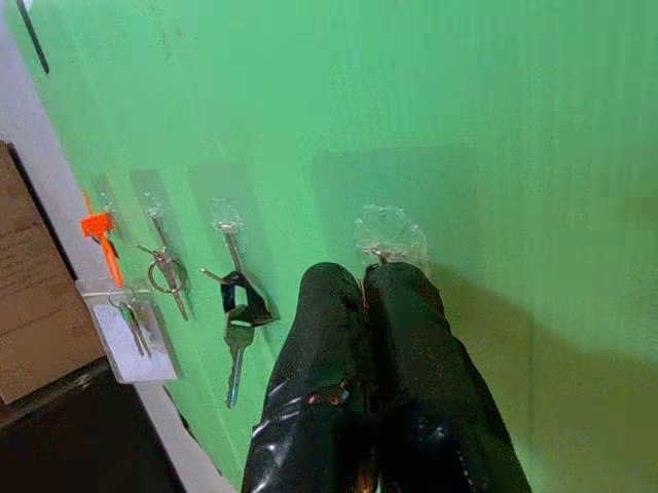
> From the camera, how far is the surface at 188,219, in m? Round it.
Around 0.21m.
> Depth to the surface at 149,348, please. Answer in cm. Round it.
Around 33cm.
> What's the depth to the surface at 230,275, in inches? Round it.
Around 7in.
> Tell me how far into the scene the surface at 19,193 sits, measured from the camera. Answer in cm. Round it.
Around 62cm.
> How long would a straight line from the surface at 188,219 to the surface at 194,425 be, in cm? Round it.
Around 29cm.
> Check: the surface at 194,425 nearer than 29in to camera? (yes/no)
Yes.
